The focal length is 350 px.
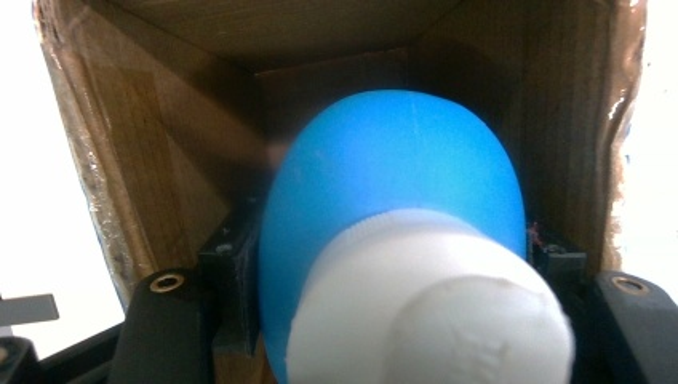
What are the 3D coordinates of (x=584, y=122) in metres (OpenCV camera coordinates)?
(0.050, -0.014, 0.070)

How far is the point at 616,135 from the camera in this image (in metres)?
0.064

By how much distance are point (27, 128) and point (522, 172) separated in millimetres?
301

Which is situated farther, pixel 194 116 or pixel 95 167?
pixel 194 116

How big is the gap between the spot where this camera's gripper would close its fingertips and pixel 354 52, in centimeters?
11.9

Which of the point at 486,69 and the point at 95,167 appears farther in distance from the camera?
the point at 486,69

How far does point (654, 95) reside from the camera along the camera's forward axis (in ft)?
0.743

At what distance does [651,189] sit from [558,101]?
233mm

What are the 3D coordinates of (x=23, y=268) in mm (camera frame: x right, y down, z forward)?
(-234, 56, 255)

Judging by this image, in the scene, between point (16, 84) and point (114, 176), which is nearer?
point (114, 176)

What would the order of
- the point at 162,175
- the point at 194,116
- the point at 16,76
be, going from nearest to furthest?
the point at 162,175 < the point at 194,116 < the point at 16,76

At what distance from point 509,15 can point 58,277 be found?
1.064 feet

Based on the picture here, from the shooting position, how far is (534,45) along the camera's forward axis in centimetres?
8.4

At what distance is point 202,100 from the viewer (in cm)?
9.7

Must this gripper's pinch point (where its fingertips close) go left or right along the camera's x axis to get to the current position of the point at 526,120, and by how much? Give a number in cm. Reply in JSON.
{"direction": "right", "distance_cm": 3.3}

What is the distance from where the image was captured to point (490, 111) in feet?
0.324

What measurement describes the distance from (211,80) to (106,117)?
4.9 centimetres

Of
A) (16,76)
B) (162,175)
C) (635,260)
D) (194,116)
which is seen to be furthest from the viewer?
(635,260)

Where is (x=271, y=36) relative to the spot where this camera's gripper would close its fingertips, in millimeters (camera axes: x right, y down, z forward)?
(-34, -62, 8)

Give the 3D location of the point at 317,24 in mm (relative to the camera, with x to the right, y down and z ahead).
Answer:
(-7, -57, 118)

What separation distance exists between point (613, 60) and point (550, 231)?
0.114ft

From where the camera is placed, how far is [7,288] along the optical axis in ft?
0.849

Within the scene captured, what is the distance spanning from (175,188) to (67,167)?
21.2 centimetres

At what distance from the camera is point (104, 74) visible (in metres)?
0.065

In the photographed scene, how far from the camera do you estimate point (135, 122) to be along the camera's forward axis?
73 mm

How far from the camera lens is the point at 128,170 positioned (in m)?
0.068

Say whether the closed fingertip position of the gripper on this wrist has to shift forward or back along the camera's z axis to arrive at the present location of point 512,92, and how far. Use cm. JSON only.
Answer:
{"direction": "back", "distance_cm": 2.4}
